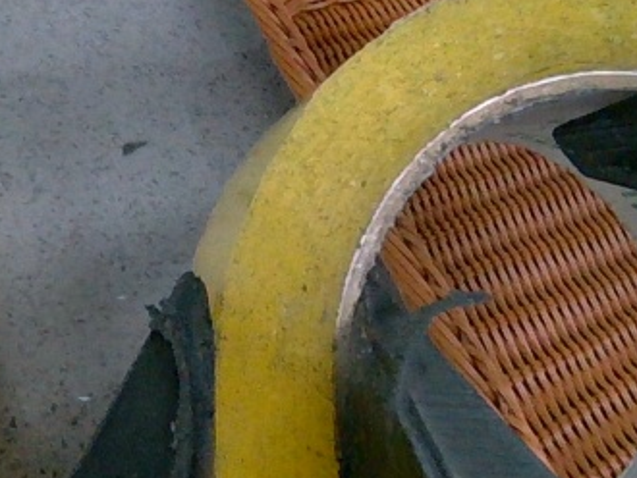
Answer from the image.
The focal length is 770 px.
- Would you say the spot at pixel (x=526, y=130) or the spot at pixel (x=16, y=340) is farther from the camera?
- The spot at pixel (x=16, y=340).
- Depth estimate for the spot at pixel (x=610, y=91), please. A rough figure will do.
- 11 cm.
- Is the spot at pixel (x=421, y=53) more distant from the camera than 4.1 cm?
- Yep.
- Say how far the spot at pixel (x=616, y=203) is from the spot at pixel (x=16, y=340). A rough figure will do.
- 23 cm.
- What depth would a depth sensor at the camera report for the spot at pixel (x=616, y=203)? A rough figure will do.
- 15 cm.
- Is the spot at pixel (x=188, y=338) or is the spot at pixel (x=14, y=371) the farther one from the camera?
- The spot at pixel (x=14, y=371).
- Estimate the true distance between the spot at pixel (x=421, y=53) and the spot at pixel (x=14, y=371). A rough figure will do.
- 25 cm.
